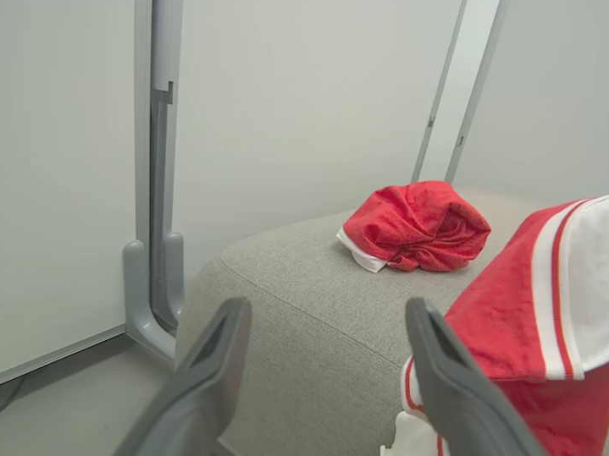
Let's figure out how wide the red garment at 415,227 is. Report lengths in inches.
I'd say 5.2 in.
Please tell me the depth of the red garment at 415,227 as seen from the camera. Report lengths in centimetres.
47.5 cm or so.
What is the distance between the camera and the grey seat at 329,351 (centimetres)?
Roughly 40.1 cm.
